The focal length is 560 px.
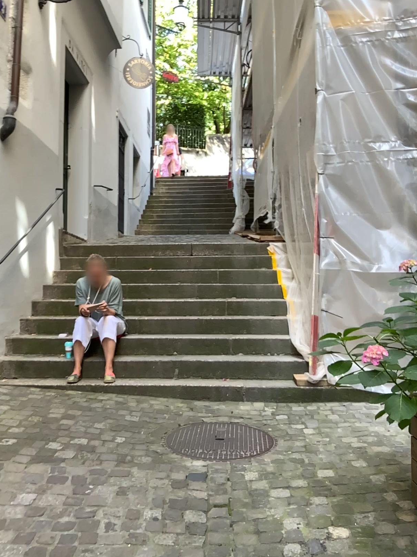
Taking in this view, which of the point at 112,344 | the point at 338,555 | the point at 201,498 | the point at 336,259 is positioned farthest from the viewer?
the point at 112,344

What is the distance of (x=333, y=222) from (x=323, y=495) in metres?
2.46

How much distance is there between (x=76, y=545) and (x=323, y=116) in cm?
375

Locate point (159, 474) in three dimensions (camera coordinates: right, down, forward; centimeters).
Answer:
(-26, 103, 293)

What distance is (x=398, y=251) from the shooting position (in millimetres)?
4404

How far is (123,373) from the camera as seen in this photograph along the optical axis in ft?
16.0

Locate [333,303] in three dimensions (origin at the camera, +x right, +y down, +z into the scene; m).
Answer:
(1.01, 0.20, 4.53)

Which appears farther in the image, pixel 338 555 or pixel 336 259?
pixel 336 259

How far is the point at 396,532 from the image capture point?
7.48ft

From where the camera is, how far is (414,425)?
2302 millimetres

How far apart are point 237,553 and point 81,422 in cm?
172

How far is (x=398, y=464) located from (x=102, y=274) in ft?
9.15

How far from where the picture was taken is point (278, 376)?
4916 millimetres

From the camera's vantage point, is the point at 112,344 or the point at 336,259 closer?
the point at 336,259

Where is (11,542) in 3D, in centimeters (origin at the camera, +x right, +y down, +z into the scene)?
(-80, 107, 227)

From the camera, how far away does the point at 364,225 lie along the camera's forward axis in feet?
14.7

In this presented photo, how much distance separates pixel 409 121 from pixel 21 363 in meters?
3.86

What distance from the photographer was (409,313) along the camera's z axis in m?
2.02

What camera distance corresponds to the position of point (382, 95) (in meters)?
4.55

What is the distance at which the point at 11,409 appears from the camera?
3773 millimetres

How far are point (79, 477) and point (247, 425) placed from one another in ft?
4.26

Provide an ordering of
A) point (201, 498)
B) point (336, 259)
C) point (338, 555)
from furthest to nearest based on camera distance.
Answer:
1. point (336, 259)
2. point (201, 498)
3. point (338, 555)
